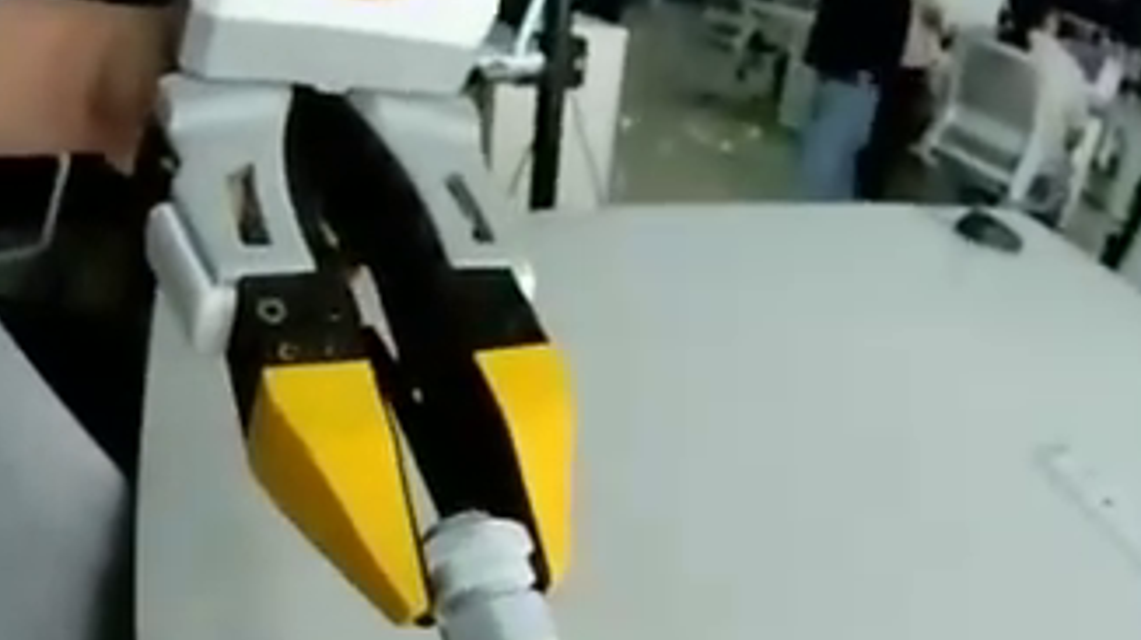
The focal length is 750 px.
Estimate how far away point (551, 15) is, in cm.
73.8
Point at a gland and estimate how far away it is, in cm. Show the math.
Location: (488, 596)
Edges: (435, 622), (539, 591)
Apparent size = sqrt((539 - 435)^2 + (622 - 591)^2) = 109 px
Physical size ≈ 1.8 cm
Depth = focal length * physical size / apparent size = 750 * 1.8 / 109 = 12.4 cm
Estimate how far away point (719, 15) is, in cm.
428.6
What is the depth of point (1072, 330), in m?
0.621
